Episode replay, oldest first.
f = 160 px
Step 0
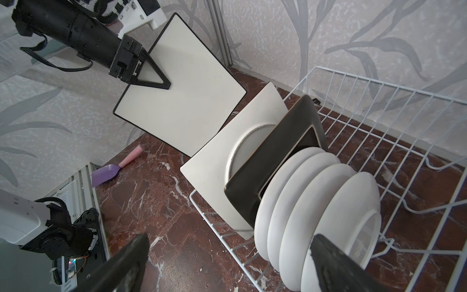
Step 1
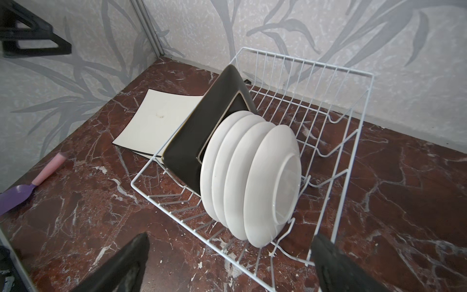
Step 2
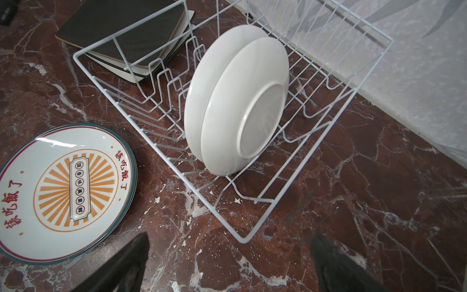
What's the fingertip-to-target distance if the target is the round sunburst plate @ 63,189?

Something like 12.5 inches.

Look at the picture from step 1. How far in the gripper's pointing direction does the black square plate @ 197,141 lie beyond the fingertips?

Estimated 6.0 inches.

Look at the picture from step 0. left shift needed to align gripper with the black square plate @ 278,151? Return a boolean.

False

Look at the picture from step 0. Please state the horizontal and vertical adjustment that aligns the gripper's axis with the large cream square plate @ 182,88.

3.8 inches to the left and 1.3 inches up should do it.

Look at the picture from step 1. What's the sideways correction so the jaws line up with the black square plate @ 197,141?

Around 1.6 inches to the left.

